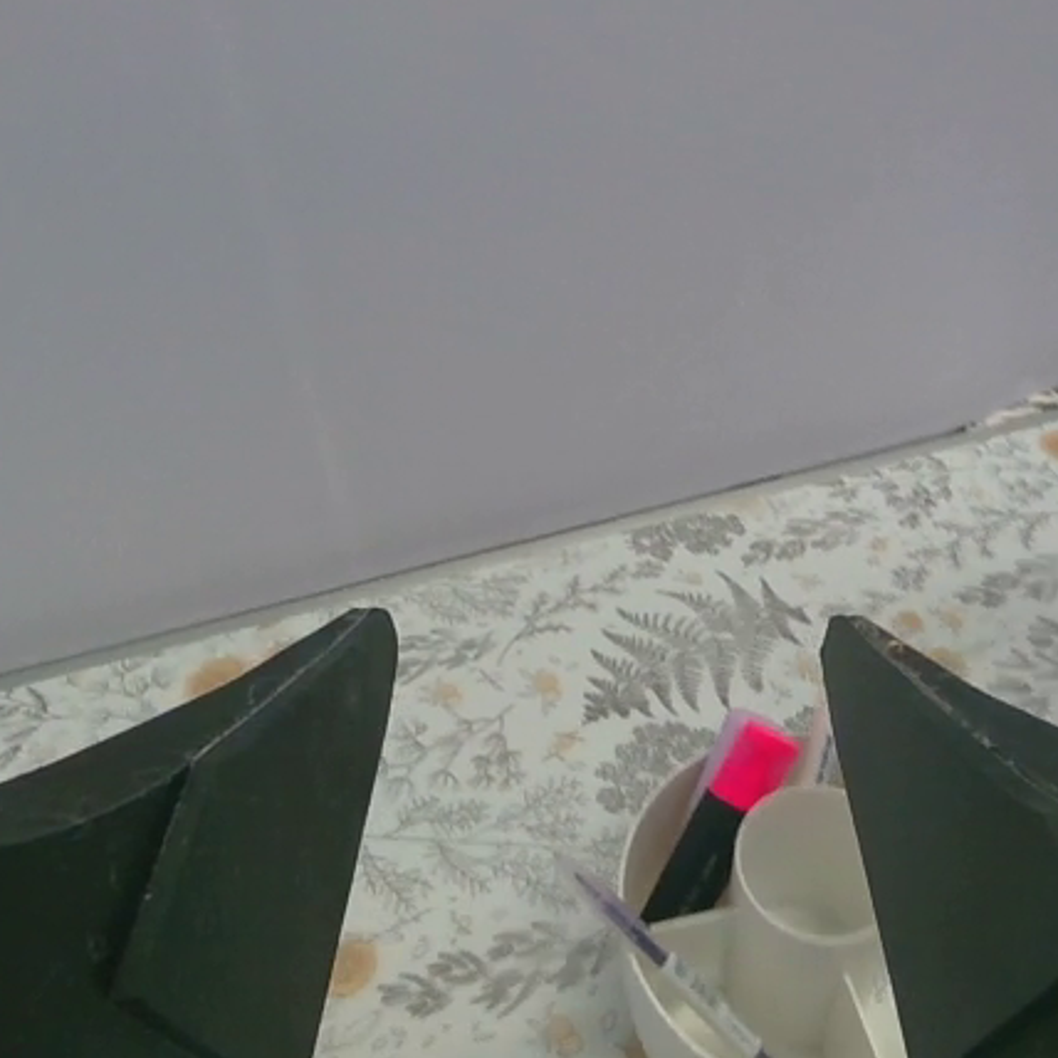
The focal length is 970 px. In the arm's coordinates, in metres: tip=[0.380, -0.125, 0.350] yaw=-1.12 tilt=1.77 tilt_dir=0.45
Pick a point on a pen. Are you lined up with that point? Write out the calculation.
Pen: pixel (698, 992)
Spot straight below the gripper: below the image
Error right in the image ≈ 0.029 m
Error up in the image ≈ 0.059 m
Image right, in the arm's axes = (cos(yaw), sin(yaw)) = (cos(-1.12), sin(-1.12)) = (0.436, -0.900)
Image up, in the arm's axes = (-sin(yaw), cos(yaw)) = (0.900, 0.436)
Move = error right × image right + error up × image up = 0.029 × (0.436, -0.900) + 0.059 × (0.900, 0.436) = (0.066, 0.000) m
Target = tip + move = (0.380, -0.125) + (0.066, 0.000) = (0.446, -0.125) m
Distance to move = √(0.066² + 0.000²) = 0.066 m
Lined up (within 0.02 m)? 0.066 ≥ 0.02, so no
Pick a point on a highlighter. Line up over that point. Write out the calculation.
Highlighter: pixel (693, 881)
Spot straight below the gripper: below the image
Error right in the image ≈ 0.029 m
Error up in the image ≈ 0.103 m
Image right, in the arm's axes = (cos(yaw), sin(yaw)) = (cos(-1.12), sin(-1.12)) = (0.436, -0.900)
Image up, in the arm's axes = (-sin(yaw), cos(yaw)) = (0.900, 0.436)
Move = error right × image right + error up × image up = 0.029 × (0.436, -0.900) + 0.103 × (0.900, 0.436) = (0.105, 0.019) m
Target = tip + move = (0.380, -0.125) + (0.105, 0.019) = (0.485, -0.106) m
Distance to move = √(0.105² + 0.019²) = 0.107 m
Lined up already (within 0.02 m)? 0.107 ≥ 0.02, so no
